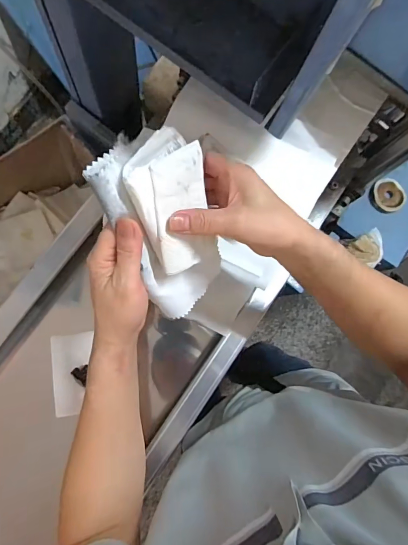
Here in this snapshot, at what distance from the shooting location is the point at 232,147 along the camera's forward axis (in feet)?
1.622

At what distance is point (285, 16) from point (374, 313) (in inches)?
13.39

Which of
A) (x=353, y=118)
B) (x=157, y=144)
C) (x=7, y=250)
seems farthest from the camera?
(x=7, y=250)

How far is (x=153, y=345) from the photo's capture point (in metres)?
1.134

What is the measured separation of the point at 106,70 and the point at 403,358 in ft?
2.121

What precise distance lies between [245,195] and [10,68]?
1.336m

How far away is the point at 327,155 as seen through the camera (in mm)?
494

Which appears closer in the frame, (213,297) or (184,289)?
(184,289)

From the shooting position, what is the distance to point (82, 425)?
366 millimetres

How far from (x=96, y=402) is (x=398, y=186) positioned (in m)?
0.758

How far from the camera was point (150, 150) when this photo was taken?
298 millimetres

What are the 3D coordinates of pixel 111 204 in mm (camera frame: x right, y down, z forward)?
(-76, -55, 299)

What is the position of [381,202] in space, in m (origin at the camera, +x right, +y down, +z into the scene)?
(0.383, -0.151, 0.785)

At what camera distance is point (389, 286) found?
0.383m

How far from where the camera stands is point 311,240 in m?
0.337

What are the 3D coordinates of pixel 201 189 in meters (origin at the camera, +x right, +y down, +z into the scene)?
(-0.002, -0.078, 0.341)

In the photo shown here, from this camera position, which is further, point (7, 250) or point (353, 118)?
point (7, 250)

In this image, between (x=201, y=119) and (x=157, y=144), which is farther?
(x=201, y=119)

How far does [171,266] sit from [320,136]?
30.0 cm

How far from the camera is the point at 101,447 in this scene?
360 mm

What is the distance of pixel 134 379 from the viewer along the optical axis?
37.5 centimetres

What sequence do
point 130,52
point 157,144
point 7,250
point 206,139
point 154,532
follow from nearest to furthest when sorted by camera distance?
point 157,144 < point 154,532 < point 206,139 < point 130,52 < point 7,250

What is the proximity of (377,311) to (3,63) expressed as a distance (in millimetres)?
1424
